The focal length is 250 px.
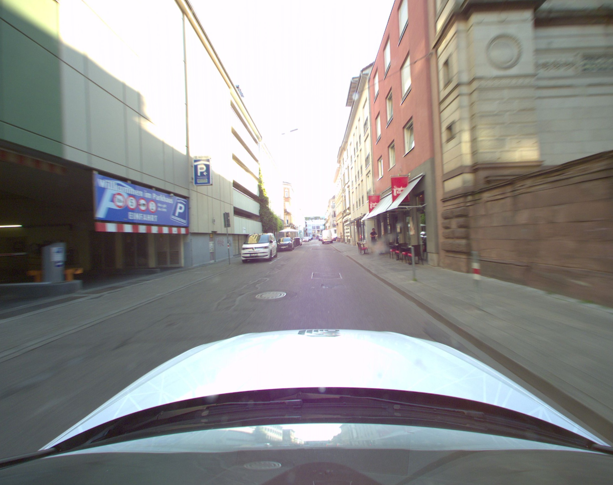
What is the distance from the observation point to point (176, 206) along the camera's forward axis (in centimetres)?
1339

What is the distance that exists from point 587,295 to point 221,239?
62.0ft

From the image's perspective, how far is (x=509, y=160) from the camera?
292 inches

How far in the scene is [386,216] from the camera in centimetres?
1662

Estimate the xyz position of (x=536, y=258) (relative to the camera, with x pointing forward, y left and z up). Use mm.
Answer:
(5288, -4963, -340)

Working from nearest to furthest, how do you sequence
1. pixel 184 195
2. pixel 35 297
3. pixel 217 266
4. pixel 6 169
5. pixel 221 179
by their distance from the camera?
pixel 35 297 → pixel 6 169 → pixel 184 195 → pixel 217 266 → pixel 221 179

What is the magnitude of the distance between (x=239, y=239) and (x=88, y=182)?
15.1 m

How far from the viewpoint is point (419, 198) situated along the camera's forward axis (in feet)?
37.9

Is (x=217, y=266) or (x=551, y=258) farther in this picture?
(x=217, y=266)

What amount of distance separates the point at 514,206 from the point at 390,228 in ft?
31.1

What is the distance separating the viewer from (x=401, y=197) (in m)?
10.8

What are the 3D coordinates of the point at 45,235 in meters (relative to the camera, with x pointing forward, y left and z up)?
(15.01, 14.88, 0.40)

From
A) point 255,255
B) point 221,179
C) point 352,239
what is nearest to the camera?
point 255,255

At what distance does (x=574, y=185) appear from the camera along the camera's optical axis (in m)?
4.38

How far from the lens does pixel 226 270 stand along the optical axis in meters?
13.3

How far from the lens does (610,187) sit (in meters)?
3.86

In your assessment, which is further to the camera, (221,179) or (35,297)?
(221,179)

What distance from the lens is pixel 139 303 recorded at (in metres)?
7.05

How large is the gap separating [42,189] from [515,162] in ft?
59.5

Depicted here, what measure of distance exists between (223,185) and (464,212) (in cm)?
1698

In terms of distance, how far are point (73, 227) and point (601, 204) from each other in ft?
69.4

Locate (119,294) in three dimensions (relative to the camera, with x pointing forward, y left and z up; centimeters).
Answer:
(796, 568, -154)

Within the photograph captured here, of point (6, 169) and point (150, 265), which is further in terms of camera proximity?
point (150, 265)
